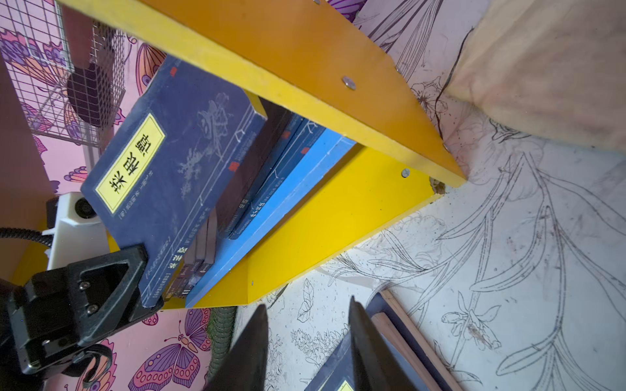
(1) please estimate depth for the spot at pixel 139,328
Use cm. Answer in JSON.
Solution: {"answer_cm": 67.2}
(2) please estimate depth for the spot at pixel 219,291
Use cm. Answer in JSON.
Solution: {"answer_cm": 49.2}
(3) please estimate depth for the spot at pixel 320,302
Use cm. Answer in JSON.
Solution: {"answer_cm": 32.8}
